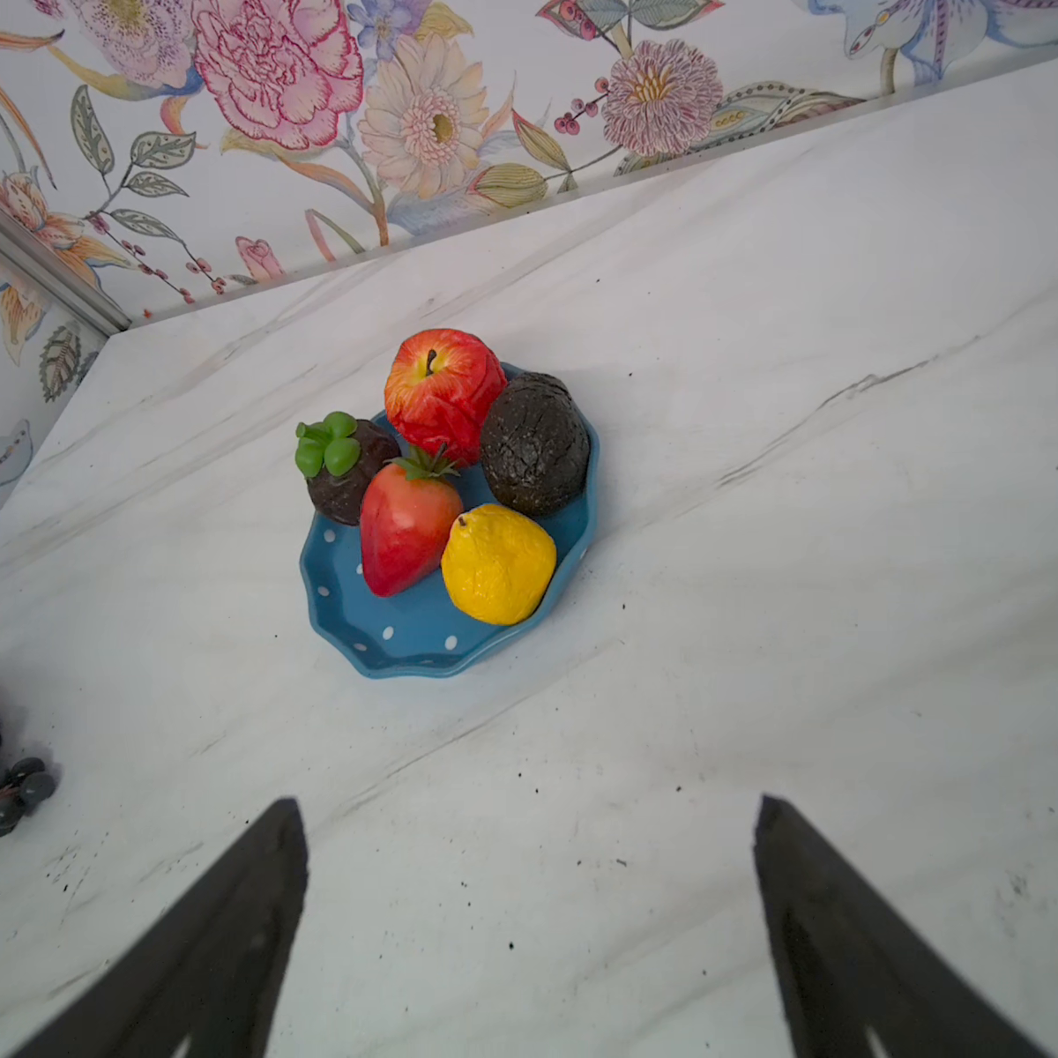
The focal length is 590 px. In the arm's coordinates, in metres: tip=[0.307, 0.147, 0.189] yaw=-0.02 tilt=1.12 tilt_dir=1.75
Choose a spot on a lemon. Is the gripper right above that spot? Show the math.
Lemon: at (497, 560)
Spot straight below the gripper: (708, 912)
Gap right in the image ~ -0.068 m
Gap up in the image ~ 0.129 m
Image right, in the arm's axes = (cos(yaw), sin(yaw)) = (cos(-0.02), sin(-0.02)) = (1.000, -0.020)
Image up, in the arm's axes = (-sin(yaw), cos(yaw)) = (0.020, 1.000)
Move = gap right * image right + gap up * image up = -0.068 * (1.000, -0.020) + 0.129 * (0.020, 1.000) = (-0.065, 0.130) m
New position = tip + move = (0.307, 0.147) + (-0.065, 0.130) = (0.242, 0.277) m
Length of the move = sqrt((-0.065)**2 + 0.130**2) = 0.145 m
Lined up (within 0.02 m)? 0.145 >= 0.02, so no
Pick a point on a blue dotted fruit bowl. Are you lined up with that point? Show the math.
Blue dotted fruit bowl: at (403, 633)
Spot straight below the gripper: (708, 912)
Gap right in the image ~ -0.148 m
Gap up in the image ~ 0.126 m
Image right, in the arm's axes = (cos(yaw), sin(yaw)) = (cos(-0.02), sin(-0.02)) = (1.000, -0.020)
Image up, in the arm's axes = (-sin(yaw), cos(yaw)) = (0.020, 1.000)
Move = gap right * image right + gap up * image up = -0.148 * (1.000, -0.020) + 0.126 * (0.020, 1.000) = (-0.145, 0.129) m
New position = tip + move = (0.307, 0.147) + (-0.145, 0.129) = (0.162, 0.276) m
Length of the move = sqrt((-0.145)**2 + 0.129**2) = 0.194 m
Lined up (within 0.02 m)? 0.194 >= 0.02, so no
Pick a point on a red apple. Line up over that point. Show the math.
Red apple: at (444, 383)
Spot straight below the gripper: (708, 912)
Gap right in the image ~ -0.093 m
Gap up in the image ~ 0.226 m
Image right, in the arm's axes = (cos(yaw), sin(yaw)) = (cos(-0.02), sin(-0.02)) = (1.000, -0.020)
Image up, in the arm's axes = (-sin(yaw), cos(yaw)) = (0.020, 1.000)
Move = gap right * image right + gap up * image up = -0.093 * (1.000, -0.020) + 0.226 * (0.020, 1.000) = (-0.088, 0.228) m
New position = tip + move = (0.307, 0.147) + (-0.088, 0.228) = (0.219, 0.375) m
Length of the move = sqrt((-0.088)**2 + 0.228**2) = 0.244 m
Lined up before the move (within 0.02 m)? 0.244 >= 0.02, so no
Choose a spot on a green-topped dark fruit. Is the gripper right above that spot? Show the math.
Green-topped dark fruit: at (345, 450)
Spot straight below the gripper: (708, 912)
Gap right in the image ~ -0.160 m
Gap up in the image ~ 0.210 m
Image right, in the arm's axes = (cos(yaw), sin(yaw)) = (cos(-0.02), sin(-0.02)) = (1.000, -0.020)
Image up, in the arm's axes = (-sin(yaw), cos(yaw)) = (0.020, 1.000)
Move = gap right * image right + gap up * image up = -0.160 * (1.000, -0.020) + 0.210 * (0.020, 1.000) = (-0.156, 0.213) m
New position = tip + move = (0.307, 0.147) + (-0.156, 0.213) = (0.151, 0.360) m
Length of the move = sqrt((-0.156)**2 + 0.213**2) = 0.264 m
Lined up (within 0.02 m)? 0.264 >= 0.02, so no
